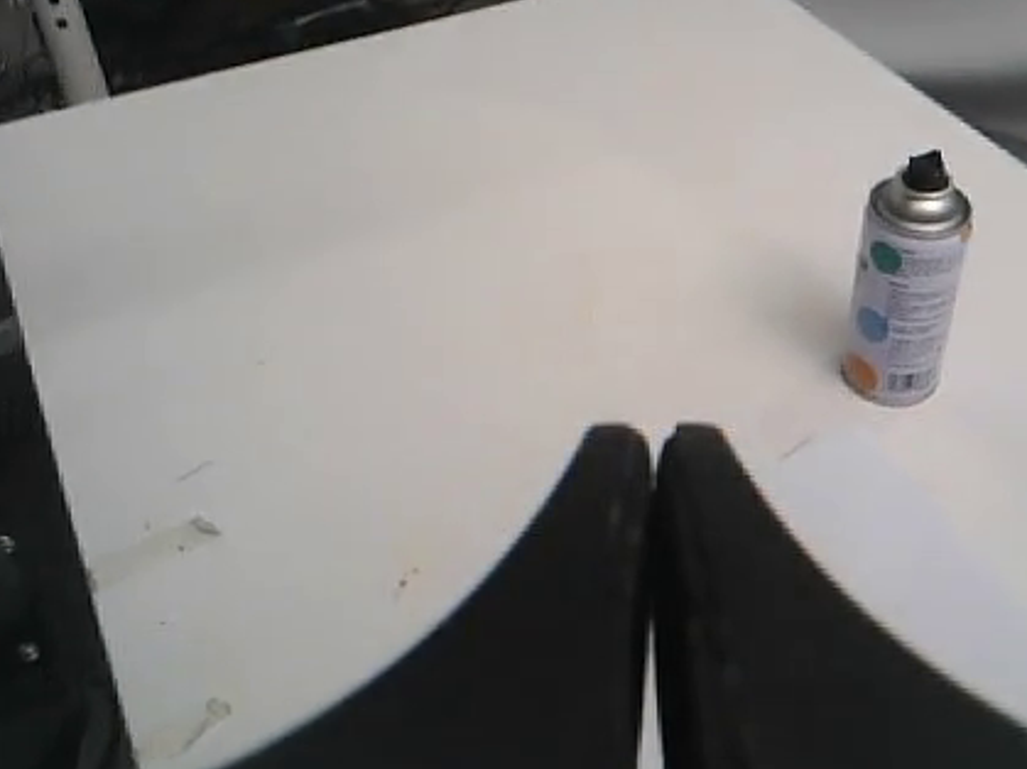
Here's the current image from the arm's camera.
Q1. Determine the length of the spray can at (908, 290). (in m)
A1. Best guess, 0.164m.

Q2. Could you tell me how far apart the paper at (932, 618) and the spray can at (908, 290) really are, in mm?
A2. roughly 179mm

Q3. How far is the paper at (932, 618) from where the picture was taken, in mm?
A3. The camera is 631mm from the paper at (932, 618).

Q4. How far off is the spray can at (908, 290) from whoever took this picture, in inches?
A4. 27.3in from the camera.

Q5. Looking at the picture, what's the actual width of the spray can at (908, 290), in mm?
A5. Maybe 57mm.

